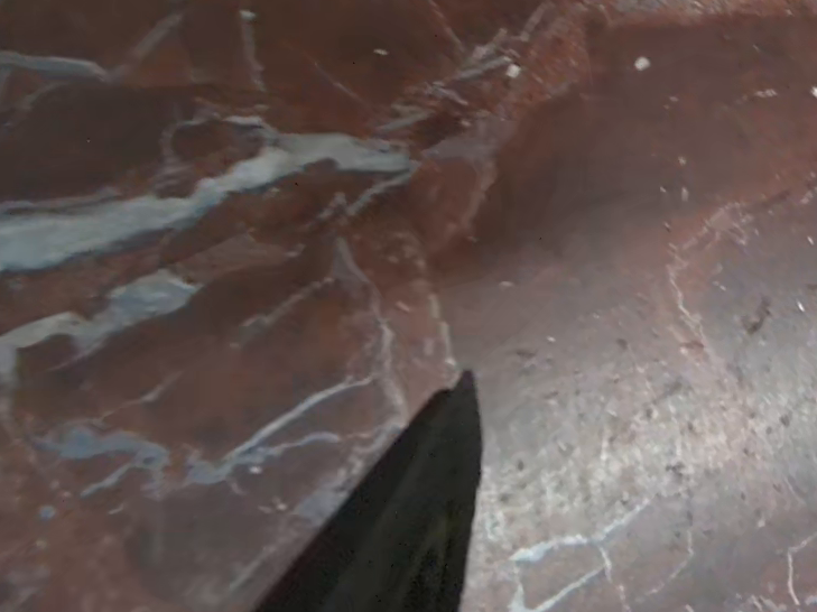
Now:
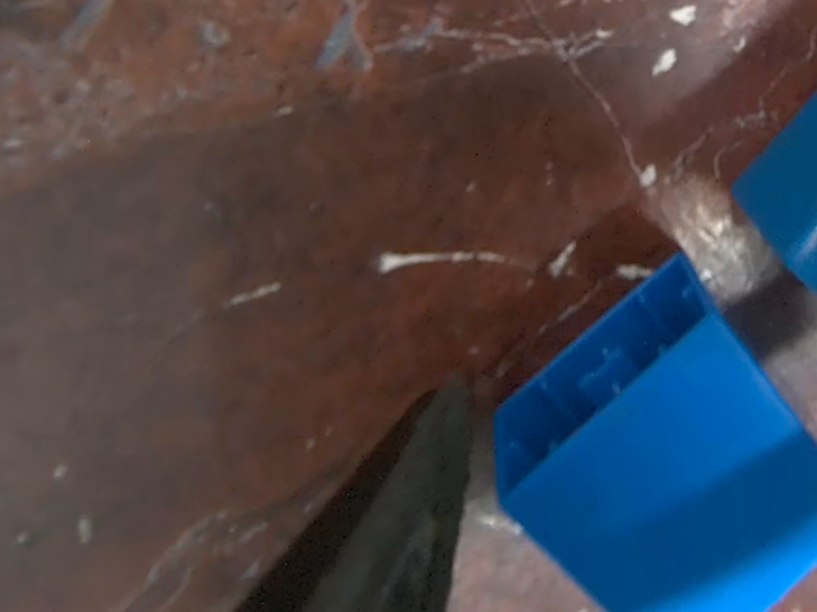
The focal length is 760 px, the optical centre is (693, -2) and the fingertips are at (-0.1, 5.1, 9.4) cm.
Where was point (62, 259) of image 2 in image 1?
[703, 59]
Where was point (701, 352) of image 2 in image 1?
out of view
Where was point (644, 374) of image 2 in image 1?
out of view
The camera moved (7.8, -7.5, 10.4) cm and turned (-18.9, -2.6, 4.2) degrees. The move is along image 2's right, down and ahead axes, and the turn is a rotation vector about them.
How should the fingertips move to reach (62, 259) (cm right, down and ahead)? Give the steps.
Match in image 1: (703, 59)
Lens distortion: small
Corrected for the turn = (703, 59) rotated by (18.9, 2.6, -4.2) degrees = (734, -198)
Disparity in x = 734 - 62 = 672 px
Pixels from centre = 734 - 693 = 41 px
Depth = (focal length * move right - pixels from centre * move ahead) / disparity = (760 * 7.8 - 41 * 10.4) / 672 = (5928 - 426.4) / 672 = 5501.6 / 672 = 8.2 cm
Right of the camera: about -6.8 cm
Down from the camera: about 2.6 cm
From the fingertips = (right, down, depth) - fingertips = (-6.8, 2.6, 8.2) - (-0.1, 5.1, 9.4) = (-6.7, -2.5, -1.2) cm
Would closing now pinch that exact spot? no
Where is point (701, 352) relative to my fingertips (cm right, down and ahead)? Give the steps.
Match in image 1: out of view, so can't triangulate
Depth: about 8.9 cm
Right of the camera: about 0.1 cm
Down from the camera: about 3.9 cm
From the fingertips = (right, down, depth) - fingertips = (0.1, 3.9, 8.9) - (-0.1, 5.1, 9.4) = (0.2, -1.2, -0.5) cm
Would closing now pinch that exact spot? maybe
